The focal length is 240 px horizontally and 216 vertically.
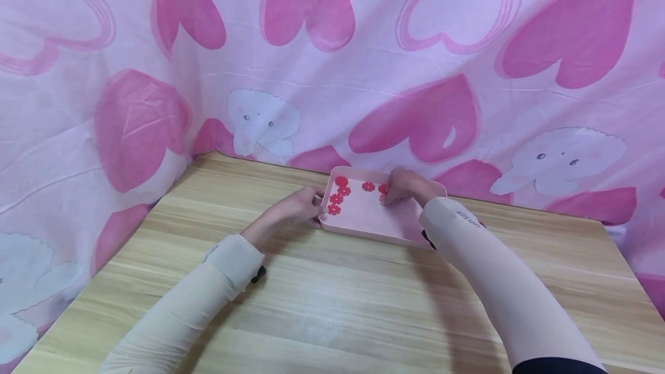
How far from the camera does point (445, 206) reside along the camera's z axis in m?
0.358

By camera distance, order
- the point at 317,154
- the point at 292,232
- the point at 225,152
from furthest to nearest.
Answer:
the point at 225,152, the point at 317,154, the point at 292,232

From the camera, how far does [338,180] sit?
60.0 centimetres

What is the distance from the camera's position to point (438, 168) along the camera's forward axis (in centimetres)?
55.3

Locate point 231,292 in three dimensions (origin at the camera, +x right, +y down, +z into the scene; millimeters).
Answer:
(-140, 166, 338)

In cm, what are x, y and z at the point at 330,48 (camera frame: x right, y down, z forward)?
(-0.1, -24.7, 38.9)

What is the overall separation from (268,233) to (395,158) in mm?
337

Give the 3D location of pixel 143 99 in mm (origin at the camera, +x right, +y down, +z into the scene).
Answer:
(-306, -158, 394)

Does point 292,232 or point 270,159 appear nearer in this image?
point 292,232

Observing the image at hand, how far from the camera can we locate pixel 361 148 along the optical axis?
20.83 inches

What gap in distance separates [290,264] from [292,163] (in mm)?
274

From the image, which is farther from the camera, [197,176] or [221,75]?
[197,176]

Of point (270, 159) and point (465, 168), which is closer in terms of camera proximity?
point (465, 168)

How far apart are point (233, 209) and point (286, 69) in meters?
0.334

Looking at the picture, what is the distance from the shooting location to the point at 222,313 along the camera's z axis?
0.392 m

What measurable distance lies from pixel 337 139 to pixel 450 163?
25.9 cm

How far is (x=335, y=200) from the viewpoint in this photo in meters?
0.560

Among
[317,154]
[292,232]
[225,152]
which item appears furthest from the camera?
[225,152]

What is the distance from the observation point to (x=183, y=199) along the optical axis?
535mm

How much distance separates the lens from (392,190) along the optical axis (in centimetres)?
49.1

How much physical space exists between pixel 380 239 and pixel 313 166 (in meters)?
0.250

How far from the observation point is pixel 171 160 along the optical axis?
501 millimetres

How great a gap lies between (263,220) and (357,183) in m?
0.295
